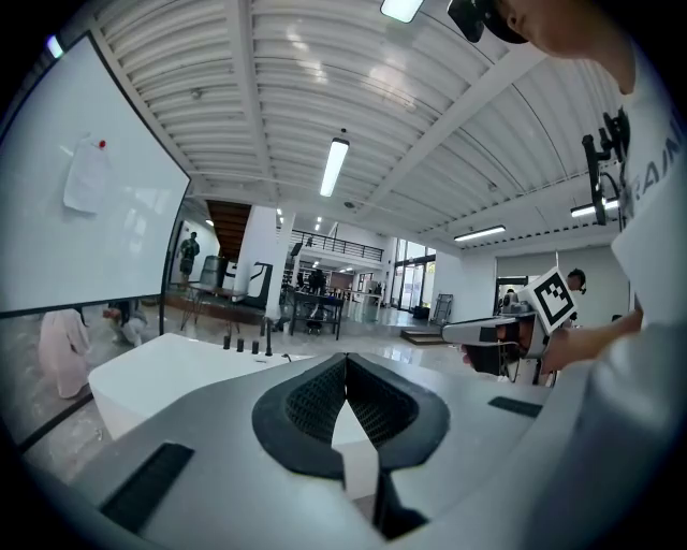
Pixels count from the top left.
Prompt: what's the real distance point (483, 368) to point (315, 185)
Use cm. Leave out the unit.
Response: 332.7

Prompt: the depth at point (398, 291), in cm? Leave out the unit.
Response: 545.5

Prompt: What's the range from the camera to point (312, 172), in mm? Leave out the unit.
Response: 2460

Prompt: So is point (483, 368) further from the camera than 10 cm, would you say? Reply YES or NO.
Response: YES

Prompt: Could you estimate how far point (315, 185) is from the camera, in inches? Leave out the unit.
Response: 111.8

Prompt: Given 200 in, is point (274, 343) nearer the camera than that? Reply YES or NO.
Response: YES

